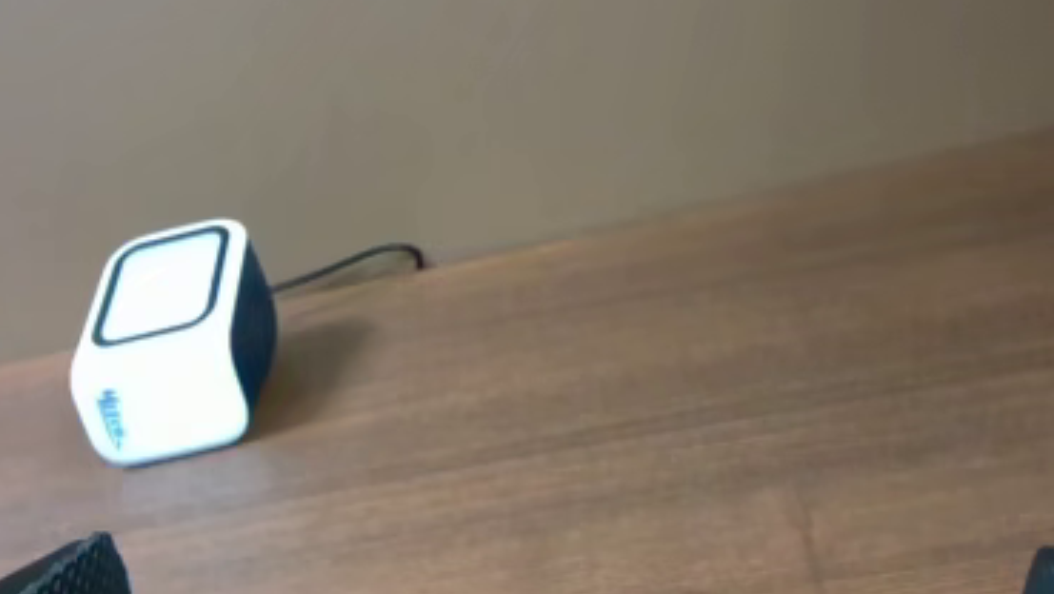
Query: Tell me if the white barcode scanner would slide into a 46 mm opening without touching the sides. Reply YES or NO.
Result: NO
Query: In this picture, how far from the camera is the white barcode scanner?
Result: 481 mm
